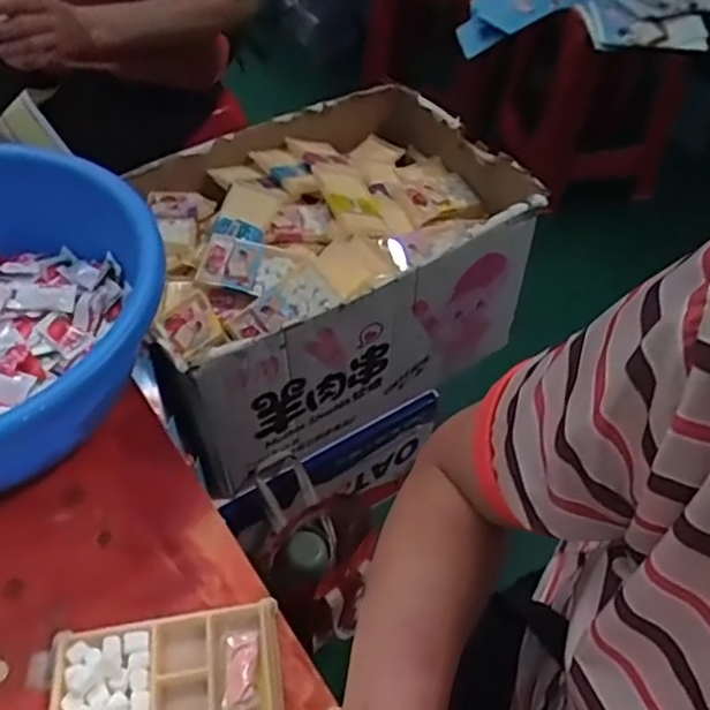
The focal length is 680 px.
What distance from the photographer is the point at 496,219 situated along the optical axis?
2.831ft

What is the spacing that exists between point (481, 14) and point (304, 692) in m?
1.51

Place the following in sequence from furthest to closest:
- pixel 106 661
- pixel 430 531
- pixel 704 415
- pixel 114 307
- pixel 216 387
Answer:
pixel 216 387, pixel 114 307, pixel 106 661, pixel 430 531, pixel 704 415

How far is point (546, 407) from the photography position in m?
0.31

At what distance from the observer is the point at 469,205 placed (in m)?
1.01

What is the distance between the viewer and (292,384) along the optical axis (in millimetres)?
842

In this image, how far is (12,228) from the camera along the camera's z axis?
1.956 ft

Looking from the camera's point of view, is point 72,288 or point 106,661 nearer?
point 106,661

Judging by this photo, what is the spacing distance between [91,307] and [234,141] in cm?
52.5

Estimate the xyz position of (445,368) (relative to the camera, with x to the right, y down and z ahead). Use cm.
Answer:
(13.9, 2.0, 104.0)

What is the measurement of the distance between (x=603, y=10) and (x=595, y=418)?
140.4 centimetres

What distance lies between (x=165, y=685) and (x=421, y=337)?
621 mm

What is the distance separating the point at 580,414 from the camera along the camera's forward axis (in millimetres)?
275

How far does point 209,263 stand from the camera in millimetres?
850

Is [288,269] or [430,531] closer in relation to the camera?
[430,531]

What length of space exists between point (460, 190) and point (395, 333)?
0.26 meters

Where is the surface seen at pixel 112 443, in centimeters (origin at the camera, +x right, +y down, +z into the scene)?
(-18.4, 6.7, 51.4)

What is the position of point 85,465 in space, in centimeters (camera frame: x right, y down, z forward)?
(-20.1, 8.2, 50.4)

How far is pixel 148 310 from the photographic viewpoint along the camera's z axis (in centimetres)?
48.1

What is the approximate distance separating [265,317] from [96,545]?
15.03 inches

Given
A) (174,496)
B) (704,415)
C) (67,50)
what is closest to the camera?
(704,415)

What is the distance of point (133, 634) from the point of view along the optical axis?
0.42 meters
